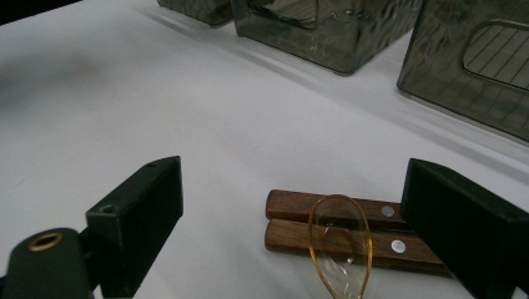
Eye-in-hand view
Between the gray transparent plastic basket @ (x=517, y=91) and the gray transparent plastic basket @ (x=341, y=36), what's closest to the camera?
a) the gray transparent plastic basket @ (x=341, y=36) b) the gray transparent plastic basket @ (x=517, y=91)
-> b
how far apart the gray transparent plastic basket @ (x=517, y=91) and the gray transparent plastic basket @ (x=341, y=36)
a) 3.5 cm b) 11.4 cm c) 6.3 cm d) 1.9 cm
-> b
